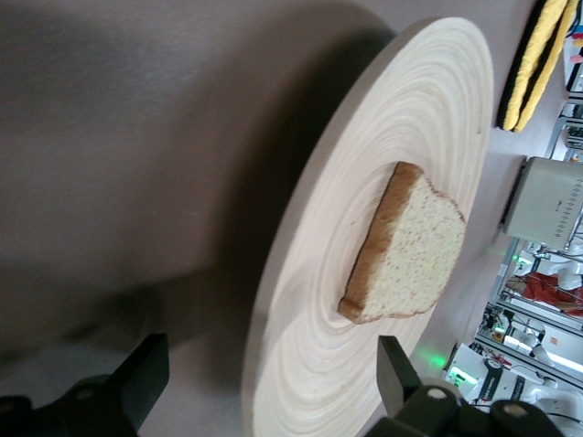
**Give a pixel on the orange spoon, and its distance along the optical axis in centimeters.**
I can't find the orange spoon in this picture.

**The spot at pixel column 216, row 330 is less than 40 cm from camera, true?**
yes

